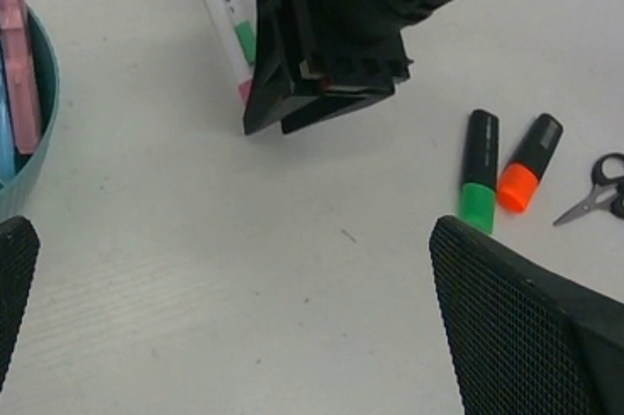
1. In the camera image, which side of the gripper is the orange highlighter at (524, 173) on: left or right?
Right.
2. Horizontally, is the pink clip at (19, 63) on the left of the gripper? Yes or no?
Yes.
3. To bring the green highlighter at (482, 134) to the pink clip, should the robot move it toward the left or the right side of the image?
Left.
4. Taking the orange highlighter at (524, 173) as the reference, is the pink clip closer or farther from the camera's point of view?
Closer.
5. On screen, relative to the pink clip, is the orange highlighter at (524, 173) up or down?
Down.
